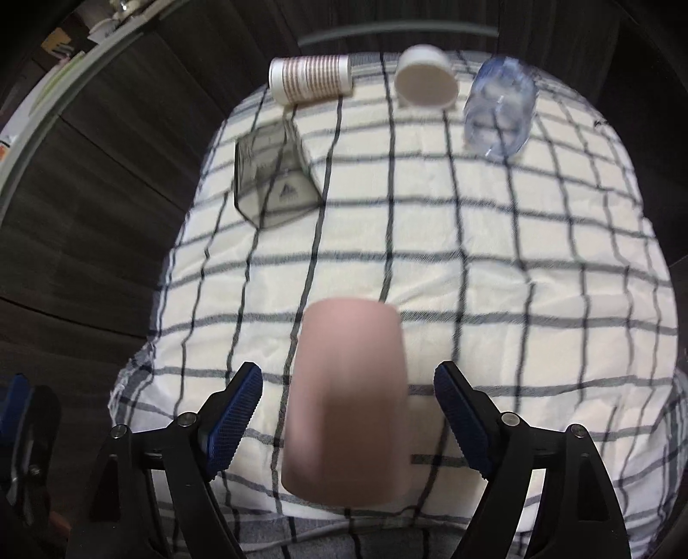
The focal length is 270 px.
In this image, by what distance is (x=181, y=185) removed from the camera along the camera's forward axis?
655 mm

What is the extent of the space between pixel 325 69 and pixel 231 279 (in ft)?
0.860

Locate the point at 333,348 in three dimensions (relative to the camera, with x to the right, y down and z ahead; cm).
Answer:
(-0.7, 2.6, 12.8)

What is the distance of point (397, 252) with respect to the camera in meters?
0.199

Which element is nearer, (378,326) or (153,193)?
(378,326)

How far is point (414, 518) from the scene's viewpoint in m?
0.144

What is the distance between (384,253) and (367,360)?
0.332 ft

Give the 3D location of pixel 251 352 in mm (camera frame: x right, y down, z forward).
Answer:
(-80, 47, 205)

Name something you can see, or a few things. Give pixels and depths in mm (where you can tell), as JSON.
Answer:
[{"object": "checked cloth", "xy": [494, 267], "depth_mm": 178}, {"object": "clear bluish jar", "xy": [499, 112]}, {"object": "white cup", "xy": [425, 81], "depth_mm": 195}, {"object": "patterned paper cup", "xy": [310, 79], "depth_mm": 234}, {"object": "pink cup", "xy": [344, 400]}, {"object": "smoky square tumbler", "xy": [275, 176], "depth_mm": 191}]

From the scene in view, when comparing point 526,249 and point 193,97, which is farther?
point 193,97

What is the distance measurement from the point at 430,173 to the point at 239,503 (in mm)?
348

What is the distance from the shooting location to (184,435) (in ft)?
0.206

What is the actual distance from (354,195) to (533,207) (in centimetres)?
16.3

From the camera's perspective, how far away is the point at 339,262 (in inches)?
8.21

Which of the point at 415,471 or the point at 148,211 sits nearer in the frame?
the point at 415,471

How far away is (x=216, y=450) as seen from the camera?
2.55 inches

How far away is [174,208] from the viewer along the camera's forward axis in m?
0.645

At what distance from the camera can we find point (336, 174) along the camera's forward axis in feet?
0.767
